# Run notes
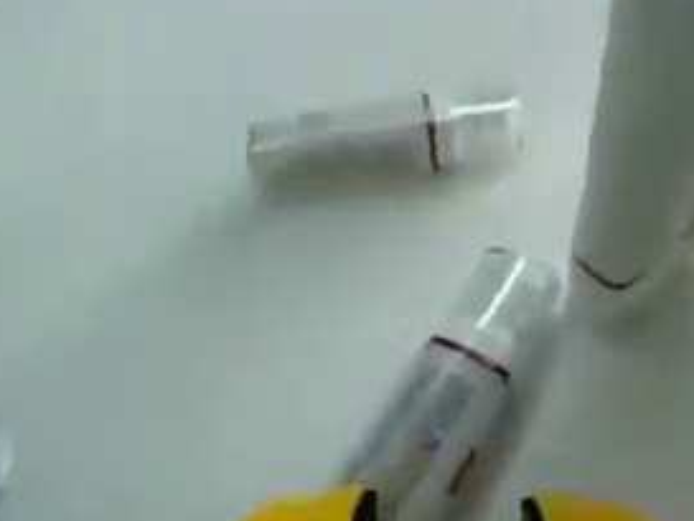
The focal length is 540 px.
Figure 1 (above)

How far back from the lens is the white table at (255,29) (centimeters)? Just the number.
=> 36.0
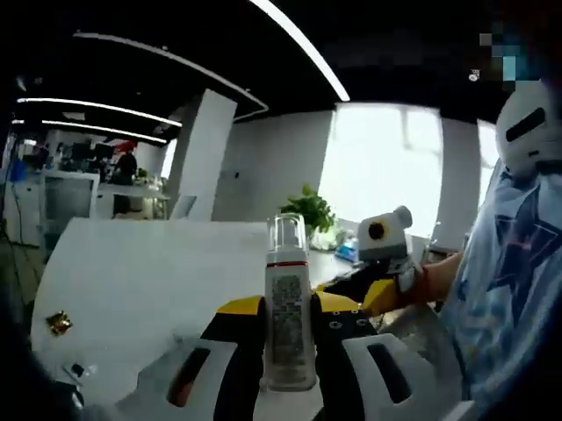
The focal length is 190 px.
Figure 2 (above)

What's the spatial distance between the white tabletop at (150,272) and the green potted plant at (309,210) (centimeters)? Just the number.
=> 98.3
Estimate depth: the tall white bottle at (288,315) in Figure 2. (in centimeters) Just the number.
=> 9.3
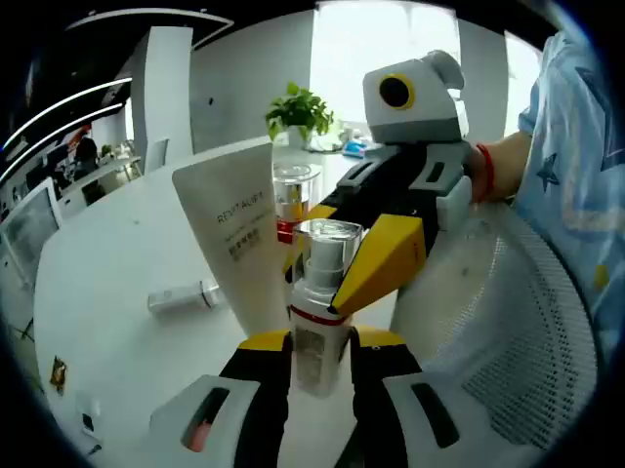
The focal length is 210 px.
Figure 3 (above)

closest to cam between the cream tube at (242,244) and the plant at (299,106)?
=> cream tube
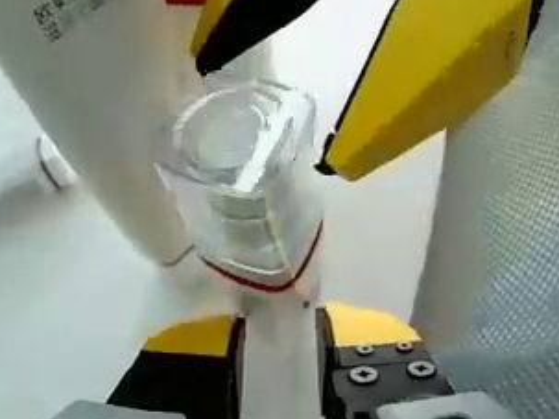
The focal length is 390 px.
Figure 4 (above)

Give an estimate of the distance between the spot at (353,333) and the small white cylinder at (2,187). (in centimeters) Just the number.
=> 19.6
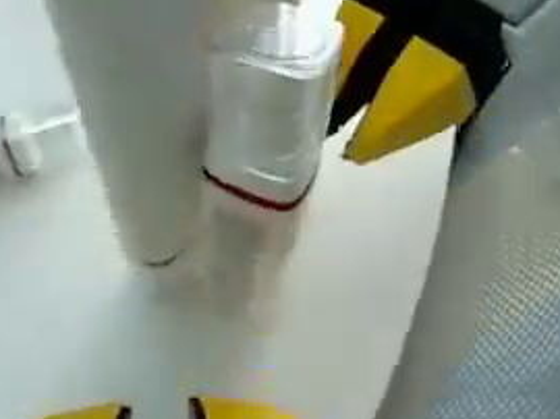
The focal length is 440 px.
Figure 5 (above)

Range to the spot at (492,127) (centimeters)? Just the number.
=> 26.2
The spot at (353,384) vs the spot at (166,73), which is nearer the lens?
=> spot at (166,73)
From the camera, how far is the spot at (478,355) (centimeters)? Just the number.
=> 18.3
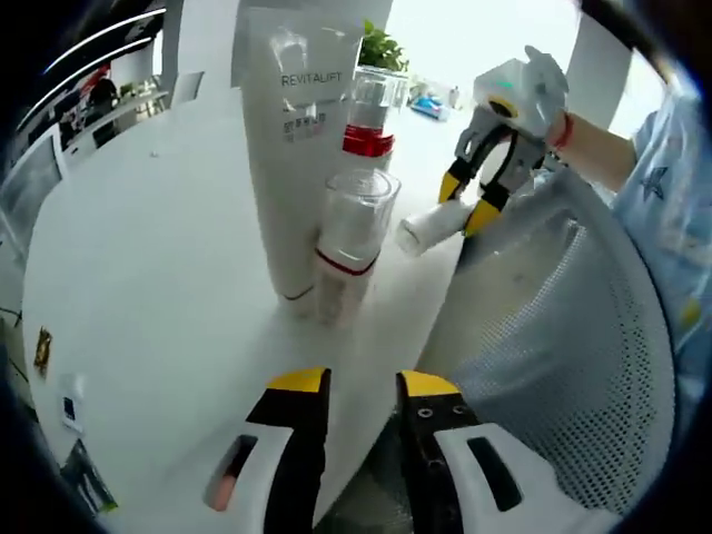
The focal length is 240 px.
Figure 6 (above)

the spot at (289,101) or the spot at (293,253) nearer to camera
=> spot at (289,101)
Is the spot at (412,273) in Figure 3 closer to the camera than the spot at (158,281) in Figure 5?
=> yes
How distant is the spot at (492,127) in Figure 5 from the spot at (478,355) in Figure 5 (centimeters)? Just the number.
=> 14.8
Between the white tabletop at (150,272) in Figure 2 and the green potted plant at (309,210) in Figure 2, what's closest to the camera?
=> white tabletop
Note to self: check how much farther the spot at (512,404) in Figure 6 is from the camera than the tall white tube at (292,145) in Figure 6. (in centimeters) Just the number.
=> 4.8
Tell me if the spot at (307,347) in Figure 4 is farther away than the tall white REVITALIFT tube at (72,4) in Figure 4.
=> yes
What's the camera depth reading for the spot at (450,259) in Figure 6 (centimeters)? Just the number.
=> 24.9
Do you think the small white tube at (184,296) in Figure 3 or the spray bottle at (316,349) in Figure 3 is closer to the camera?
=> spray bottle
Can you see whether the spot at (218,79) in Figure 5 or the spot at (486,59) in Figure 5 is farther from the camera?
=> spot at (486,59) in Figure 5
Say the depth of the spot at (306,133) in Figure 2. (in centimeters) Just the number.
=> 297.2
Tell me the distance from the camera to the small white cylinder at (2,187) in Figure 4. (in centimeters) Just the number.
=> 18.1
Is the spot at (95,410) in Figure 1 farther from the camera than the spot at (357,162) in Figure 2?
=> no
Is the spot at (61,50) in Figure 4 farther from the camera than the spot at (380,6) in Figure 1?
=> no
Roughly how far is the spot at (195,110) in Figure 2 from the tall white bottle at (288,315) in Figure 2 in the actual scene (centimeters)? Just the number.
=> 342.5
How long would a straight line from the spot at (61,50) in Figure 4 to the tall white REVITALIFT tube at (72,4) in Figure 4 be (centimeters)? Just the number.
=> 1.0
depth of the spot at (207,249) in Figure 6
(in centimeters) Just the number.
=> 20.1
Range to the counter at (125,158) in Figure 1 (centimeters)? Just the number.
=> 29.7
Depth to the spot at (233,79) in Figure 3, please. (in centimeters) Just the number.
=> 231.7
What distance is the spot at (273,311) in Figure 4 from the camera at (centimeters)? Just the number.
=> 17.5
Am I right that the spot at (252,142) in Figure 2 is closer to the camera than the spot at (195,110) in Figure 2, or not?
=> no
